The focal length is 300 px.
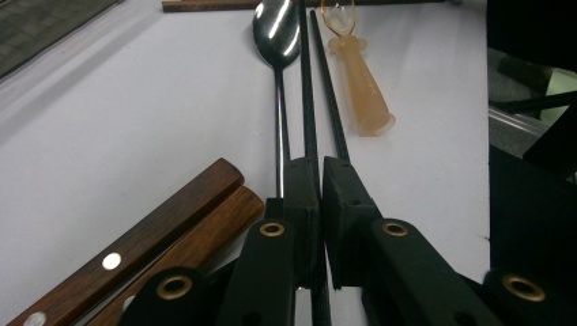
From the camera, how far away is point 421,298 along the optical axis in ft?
0.164

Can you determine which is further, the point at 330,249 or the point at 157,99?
the point at 157,99

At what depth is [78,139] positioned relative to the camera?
0.470 ft

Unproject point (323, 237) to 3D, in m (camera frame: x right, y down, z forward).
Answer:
(0.011, 0.022, 0.090)

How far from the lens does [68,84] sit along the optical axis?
6.26 inches

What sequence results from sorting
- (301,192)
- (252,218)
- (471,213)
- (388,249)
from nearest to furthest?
(388,249) → (301,192) → (252,218) → (471,213)

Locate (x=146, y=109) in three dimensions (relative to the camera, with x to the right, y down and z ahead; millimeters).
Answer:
(-77, -29, 159)

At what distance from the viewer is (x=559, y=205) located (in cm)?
24.1

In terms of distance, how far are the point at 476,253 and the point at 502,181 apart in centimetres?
13.8

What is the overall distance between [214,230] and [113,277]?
3.9 cm

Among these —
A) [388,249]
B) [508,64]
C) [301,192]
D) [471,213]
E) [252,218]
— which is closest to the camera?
[388,249]

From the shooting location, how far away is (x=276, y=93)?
178 mm

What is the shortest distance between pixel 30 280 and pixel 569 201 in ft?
1.173

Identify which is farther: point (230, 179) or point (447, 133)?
point (447, 133)

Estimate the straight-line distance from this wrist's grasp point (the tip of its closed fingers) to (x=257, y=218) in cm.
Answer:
3.3

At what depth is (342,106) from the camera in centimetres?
18.2

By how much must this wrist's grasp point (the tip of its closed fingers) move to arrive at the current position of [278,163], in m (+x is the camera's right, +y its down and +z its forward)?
(-0.015, -0.007, 0.040)

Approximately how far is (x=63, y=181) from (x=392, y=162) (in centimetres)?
16.3

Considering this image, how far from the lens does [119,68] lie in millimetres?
171

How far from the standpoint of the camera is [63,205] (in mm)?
126

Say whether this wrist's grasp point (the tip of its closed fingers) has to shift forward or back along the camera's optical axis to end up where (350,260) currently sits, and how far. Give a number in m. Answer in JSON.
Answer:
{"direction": "back", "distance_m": 0.036}

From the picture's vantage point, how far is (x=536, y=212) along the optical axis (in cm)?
23.4

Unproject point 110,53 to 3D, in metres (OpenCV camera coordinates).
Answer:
(-0.106, -0.066, 0.175)

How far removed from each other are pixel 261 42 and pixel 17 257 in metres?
0.163

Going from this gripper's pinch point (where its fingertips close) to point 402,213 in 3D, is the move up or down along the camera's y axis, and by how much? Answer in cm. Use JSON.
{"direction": "down", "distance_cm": 1.8}

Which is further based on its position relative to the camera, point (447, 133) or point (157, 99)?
point (447, 133)

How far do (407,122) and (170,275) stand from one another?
0.165 meters
